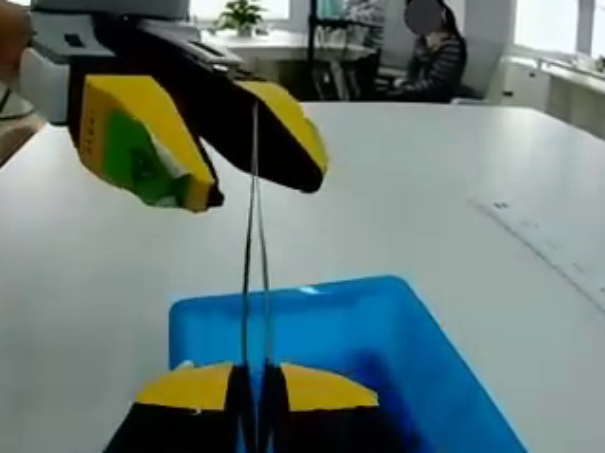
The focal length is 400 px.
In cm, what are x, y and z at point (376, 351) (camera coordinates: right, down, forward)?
(4.3, 7.1, 21.8)

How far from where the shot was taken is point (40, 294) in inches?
9.49

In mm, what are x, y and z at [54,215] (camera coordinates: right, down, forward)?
(-242, -6, 339)

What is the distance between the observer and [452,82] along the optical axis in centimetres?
189.6

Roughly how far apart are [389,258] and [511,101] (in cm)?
338.2

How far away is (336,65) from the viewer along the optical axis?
2233 millimetres

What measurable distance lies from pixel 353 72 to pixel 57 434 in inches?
95.57

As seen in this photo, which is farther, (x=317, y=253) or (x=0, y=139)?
(x=0, y=139)

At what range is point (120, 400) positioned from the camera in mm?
182

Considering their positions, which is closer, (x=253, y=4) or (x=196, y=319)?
(x=196, y=319)

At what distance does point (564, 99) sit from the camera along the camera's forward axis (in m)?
2.474

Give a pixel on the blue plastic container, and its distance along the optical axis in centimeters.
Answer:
(429, 389), 17.5 centimeters

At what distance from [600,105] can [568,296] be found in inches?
124.39

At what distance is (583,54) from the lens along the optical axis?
444.0 cm

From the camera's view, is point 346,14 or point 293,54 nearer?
point 346,14

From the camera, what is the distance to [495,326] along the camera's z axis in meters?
0.249

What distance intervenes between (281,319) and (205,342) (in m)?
0.040

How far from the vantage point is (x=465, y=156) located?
1.822 feet
